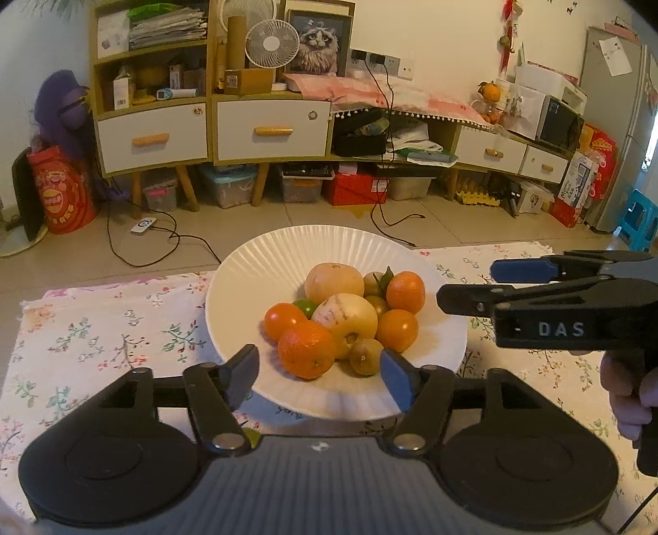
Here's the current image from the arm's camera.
- wooden cabinet position in the image: (200, 128)
- estimated depth of the floral tablecloth near (103, 329): 22.8 centimeters
- range to the white ribbed plate near (263, 280): 27.0 centimeters
